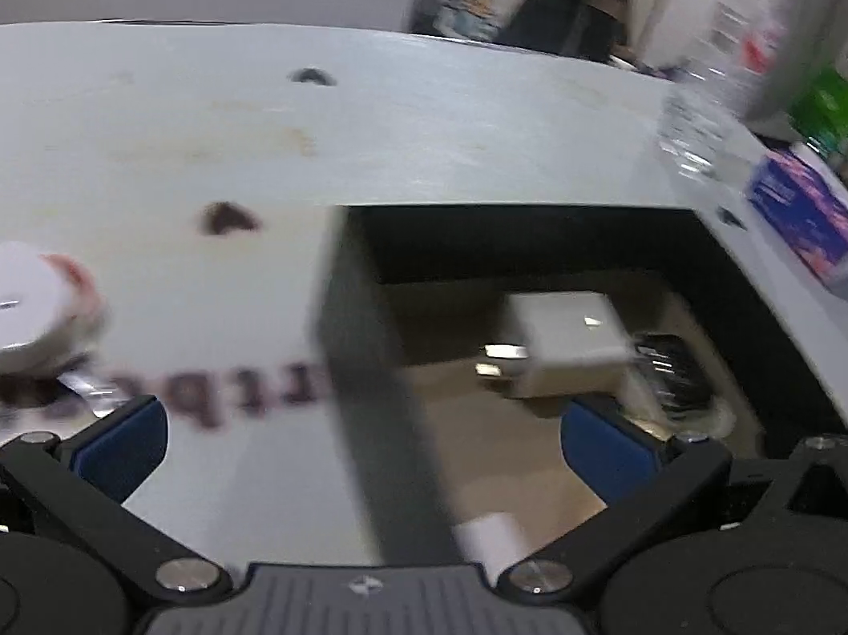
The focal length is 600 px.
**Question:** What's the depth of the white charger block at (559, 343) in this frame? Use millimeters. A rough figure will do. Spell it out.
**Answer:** Two hundred forty-two millimetres.

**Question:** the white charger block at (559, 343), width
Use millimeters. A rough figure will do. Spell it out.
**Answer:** Forty-six millimetres.

